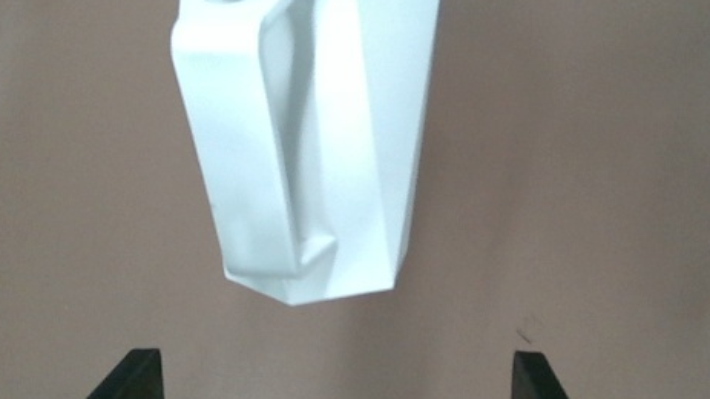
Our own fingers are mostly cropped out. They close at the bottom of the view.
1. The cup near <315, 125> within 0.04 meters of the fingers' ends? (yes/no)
no
